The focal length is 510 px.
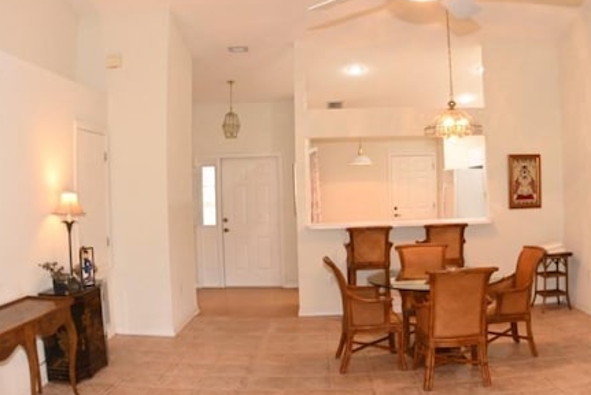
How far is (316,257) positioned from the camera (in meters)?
5.90

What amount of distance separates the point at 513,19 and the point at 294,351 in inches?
161

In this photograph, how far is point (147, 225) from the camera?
5310 millimetres

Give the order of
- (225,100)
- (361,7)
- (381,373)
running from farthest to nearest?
(225,100)
(361,7)
(381,373)

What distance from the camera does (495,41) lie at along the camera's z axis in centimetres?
573

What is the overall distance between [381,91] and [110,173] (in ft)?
13.6

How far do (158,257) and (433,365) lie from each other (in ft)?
9.56

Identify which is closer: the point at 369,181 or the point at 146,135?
the point at 146,135

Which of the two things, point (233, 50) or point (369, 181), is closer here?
point (233, 50)

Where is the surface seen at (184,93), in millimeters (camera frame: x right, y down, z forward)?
(-1218, -1152, 5786)

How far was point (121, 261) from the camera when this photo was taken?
5.36 meters

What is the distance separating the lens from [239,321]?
19.2 feet

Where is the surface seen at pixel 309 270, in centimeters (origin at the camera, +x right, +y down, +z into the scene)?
(17, 83, 592)

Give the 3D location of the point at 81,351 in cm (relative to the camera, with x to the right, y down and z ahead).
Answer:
(-162, 117, 421)

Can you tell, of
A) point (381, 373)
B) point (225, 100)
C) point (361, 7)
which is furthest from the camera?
point (225, 100)

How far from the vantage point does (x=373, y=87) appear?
7493 mm

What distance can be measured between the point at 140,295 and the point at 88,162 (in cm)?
142

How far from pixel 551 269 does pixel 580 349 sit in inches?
64.9

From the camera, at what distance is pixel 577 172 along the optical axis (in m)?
5.43

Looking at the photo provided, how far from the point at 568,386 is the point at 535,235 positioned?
258 cm

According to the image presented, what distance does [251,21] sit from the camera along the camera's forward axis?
5.34 meters

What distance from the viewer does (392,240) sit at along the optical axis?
229 inches
